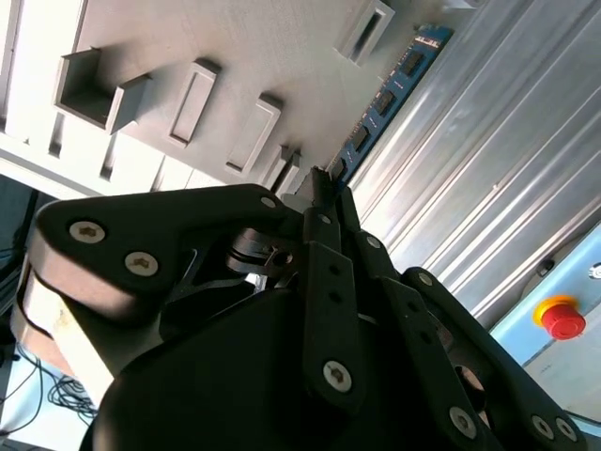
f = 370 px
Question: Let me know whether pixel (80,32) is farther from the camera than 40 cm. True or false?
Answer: False

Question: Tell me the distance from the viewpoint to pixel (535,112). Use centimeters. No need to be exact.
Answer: 26 cm

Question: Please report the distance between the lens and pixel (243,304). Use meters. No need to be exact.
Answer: 0.08 m

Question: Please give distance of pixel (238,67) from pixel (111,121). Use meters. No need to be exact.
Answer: 0.09 m

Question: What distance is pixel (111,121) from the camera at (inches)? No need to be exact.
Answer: 9 in

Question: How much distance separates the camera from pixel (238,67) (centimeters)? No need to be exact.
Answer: 25 cm

